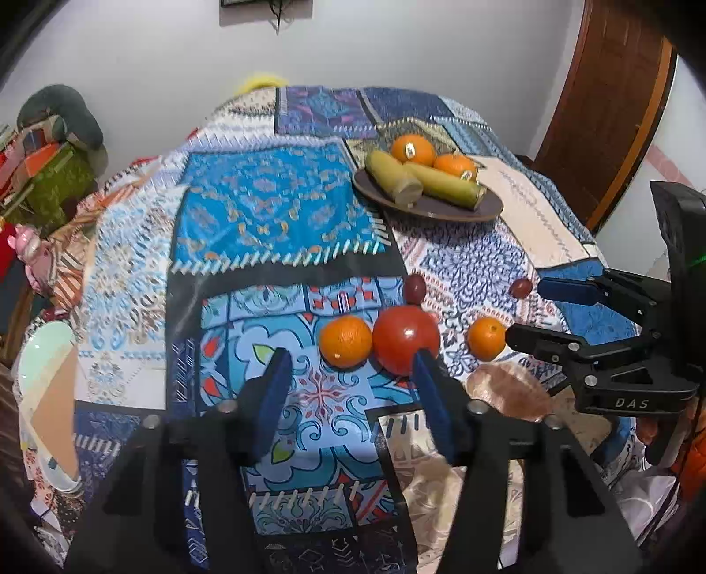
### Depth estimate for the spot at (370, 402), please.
0.168 m.

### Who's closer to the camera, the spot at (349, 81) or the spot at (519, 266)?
The spot at (519, 266).

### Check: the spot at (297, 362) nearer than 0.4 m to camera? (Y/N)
Y.

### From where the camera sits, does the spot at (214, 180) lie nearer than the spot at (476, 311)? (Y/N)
N.

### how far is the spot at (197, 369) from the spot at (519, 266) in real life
0.330 m.

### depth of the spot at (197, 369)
0.180 m.

